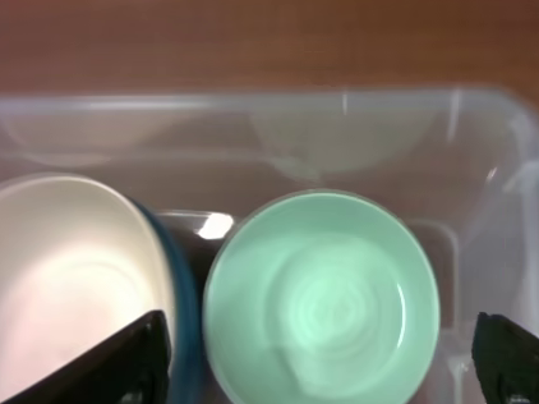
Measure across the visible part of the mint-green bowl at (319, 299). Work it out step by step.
Real size ≈ 11.6 cm
Opposite edges: (204, 301), (438, 301)
Size in pixels = 438 − 204 = 234 px
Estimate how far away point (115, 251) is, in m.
0.26
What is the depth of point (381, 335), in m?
0.23
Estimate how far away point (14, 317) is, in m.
0.27
